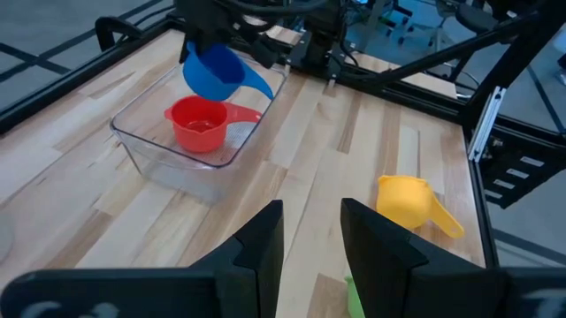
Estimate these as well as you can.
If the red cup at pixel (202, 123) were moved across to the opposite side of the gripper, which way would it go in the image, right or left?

right

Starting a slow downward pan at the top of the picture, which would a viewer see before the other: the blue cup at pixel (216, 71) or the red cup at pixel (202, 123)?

the blue cup

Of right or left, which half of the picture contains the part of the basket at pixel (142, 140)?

left

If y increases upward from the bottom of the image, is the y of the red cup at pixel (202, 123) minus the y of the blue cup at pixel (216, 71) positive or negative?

negative

